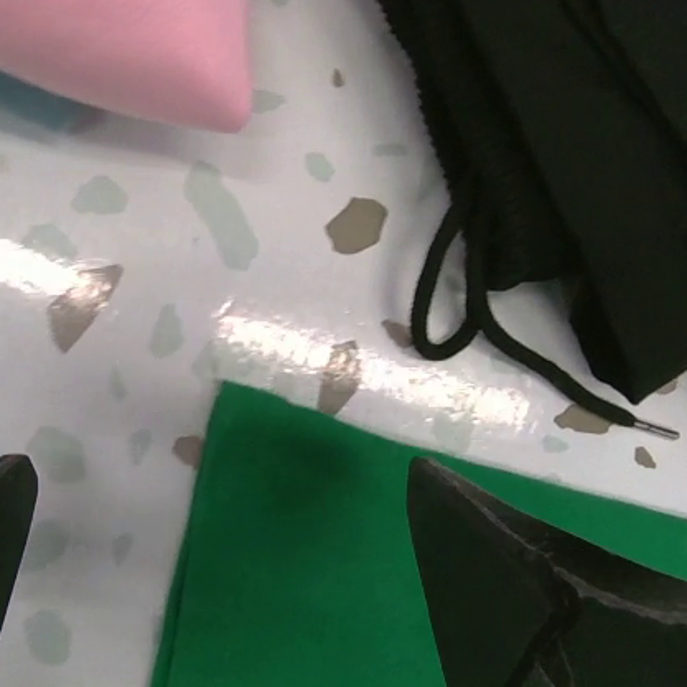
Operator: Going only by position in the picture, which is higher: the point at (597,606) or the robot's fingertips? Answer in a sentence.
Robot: In the picture, the robot's fingertips appear higher than the point at (597,606).
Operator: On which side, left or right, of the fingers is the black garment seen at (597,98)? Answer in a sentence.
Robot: With the gripper as reference, the black garment seen at (597,98) sits to the right.
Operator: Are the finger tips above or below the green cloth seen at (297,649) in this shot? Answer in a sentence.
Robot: In the shot, the finger tips are above the green cloth seen at (297,649).
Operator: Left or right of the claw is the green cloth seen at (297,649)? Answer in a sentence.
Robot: To bring the tool in line with the green cloth seen at (297,649), nudge it right.
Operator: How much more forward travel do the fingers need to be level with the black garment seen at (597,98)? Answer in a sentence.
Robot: For the fingertips to be even with the black garment seen at (597,98), the arm must advance 5.6 centimetres.
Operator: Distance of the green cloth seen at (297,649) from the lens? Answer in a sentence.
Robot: The green cloth seen at (297,649) is at a depth of 18.3 centimetres.
